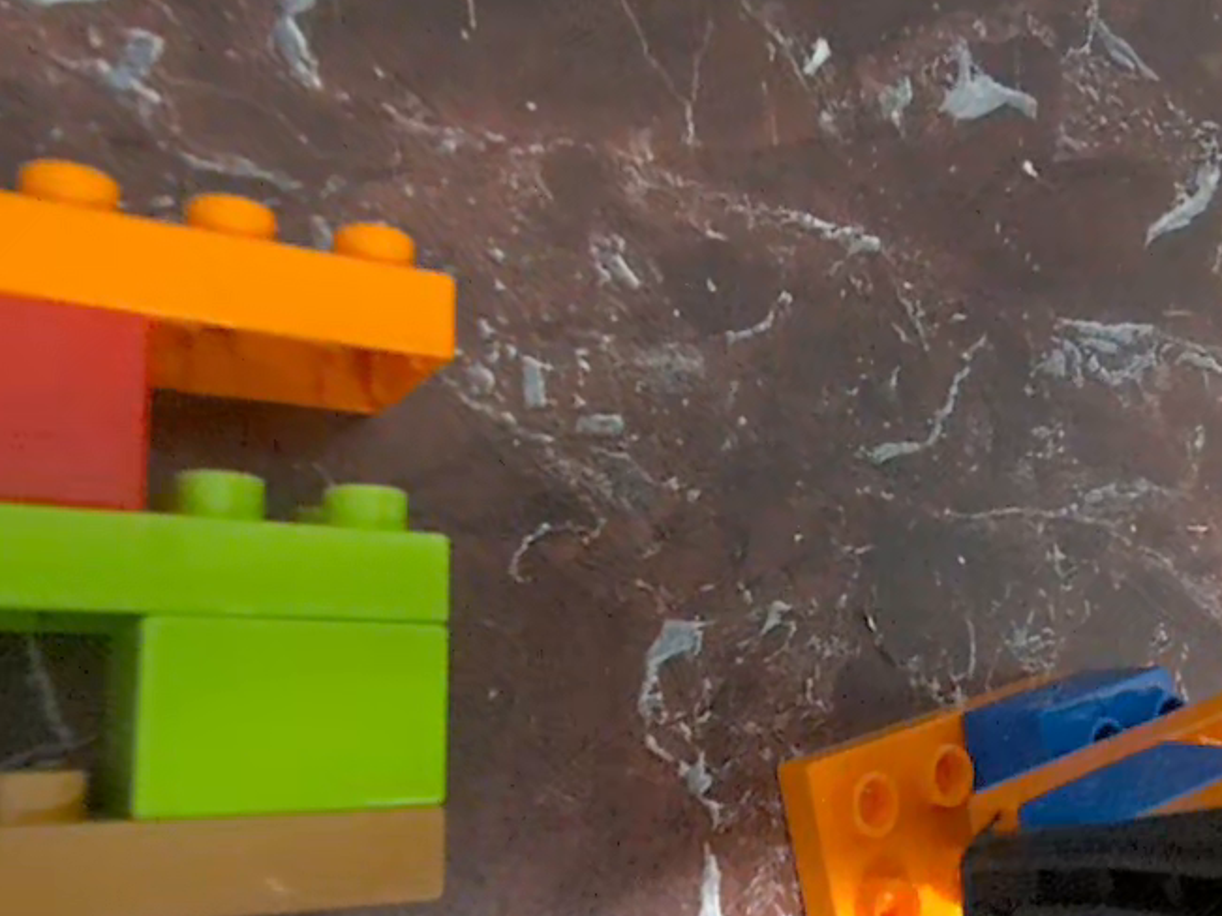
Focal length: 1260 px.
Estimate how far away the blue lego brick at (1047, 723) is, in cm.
20.7
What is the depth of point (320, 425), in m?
0.170
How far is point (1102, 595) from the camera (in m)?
0.251
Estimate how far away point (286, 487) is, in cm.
16.6
